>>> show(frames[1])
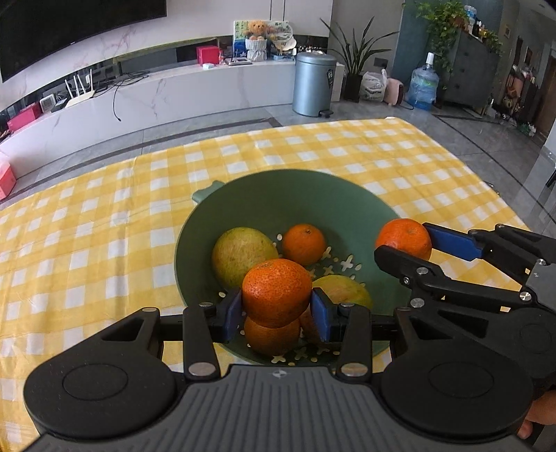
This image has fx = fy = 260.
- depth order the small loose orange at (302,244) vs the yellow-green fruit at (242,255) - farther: The small loose orange.
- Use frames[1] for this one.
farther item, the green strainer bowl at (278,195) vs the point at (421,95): The point at (421,95).
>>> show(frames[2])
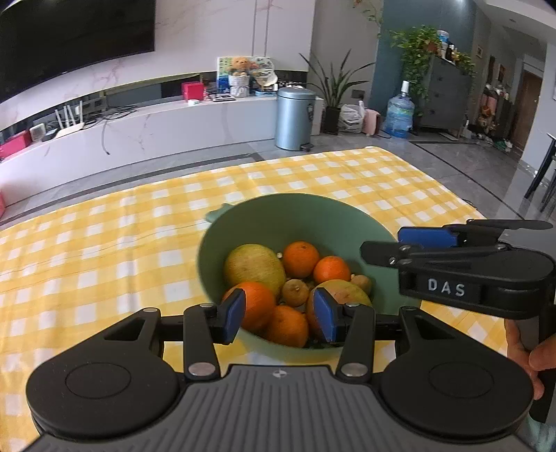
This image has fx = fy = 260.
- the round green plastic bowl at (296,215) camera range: 0.31 meters.
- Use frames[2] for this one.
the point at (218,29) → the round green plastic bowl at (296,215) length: 1.73 meters.
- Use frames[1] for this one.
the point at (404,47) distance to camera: 1.76 meters.
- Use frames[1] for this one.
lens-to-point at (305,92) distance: 1.41 meters.
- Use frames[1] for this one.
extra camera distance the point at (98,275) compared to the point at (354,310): 0.15 meters.
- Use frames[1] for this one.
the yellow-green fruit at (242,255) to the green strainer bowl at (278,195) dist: 0.09 meters.
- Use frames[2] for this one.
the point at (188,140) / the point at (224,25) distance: 0.85 meters.
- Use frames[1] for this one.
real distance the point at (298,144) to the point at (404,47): 2.34 meters.
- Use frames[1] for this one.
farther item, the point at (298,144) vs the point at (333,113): The point at (333,113).
